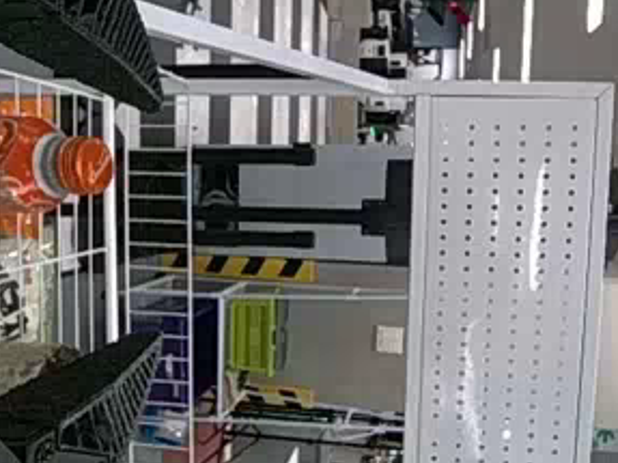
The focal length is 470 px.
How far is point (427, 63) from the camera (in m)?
7.819
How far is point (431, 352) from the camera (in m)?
0.487
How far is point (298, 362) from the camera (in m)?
2.268
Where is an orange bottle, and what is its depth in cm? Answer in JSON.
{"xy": [18, 164], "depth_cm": 27.9}
